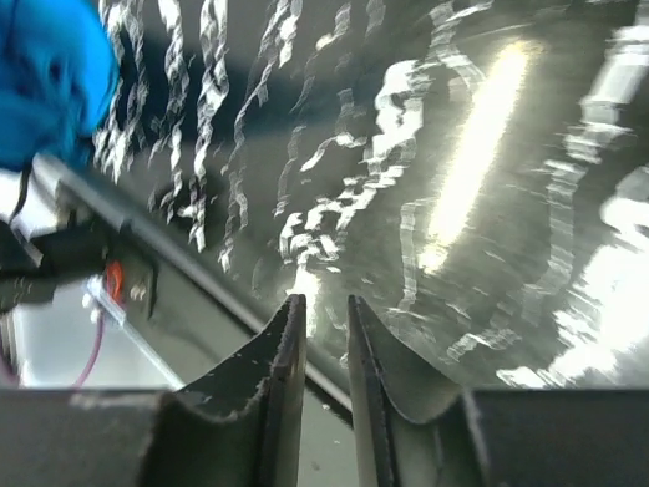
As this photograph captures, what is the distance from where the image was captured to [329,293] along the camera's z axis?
0.332 meters

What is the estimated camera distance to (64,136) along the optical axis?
0.537m

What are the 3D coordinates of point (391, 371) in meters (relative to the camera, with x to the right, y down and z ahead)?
(0.012, 0.023, 0.087)

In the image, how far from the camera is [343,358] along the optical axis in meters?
0.340

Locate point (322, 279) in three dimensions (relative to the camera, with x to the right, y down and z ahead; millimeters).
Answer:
(-2, 25, 334)

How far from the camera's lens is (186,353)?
18.73 inches

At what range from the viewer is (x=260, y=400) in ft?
0.236

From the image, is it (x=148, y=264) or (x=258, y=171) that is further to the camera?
(x=148, y=264)

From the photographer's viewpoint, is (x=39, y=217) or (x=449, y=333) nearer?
(x=449, y=333)

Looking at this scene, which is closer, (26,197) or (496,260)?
(496,260)

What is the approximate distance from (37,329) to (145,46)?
0.562m

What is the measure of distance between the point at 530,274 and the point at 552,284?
1.1 centimetres

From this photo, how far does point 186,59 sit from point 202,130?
5.4 centimetres

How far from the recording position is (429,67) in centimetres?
24.5

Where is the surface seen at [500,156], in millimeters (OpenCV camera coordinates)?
(85, -42, 233)

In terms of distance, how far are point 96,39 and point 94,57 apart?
18 mm

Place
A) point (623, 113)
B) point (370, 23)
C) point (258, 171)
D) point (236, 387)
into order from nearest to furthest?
point (236, 387) → point (623, 113) → point (370, 23) → point (258, 171)

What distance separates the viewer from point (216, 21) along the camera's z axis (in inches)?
13.31

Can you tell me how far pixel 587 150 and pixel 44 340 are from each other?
31.55 inches

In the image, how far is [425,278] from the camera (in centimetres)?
27.9

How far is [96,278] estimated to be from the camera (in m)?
0.565

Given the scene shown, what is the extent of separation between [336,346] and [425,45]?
0.202 metres

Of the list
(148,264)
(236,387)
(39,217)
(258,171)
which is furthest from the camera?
(39,217)
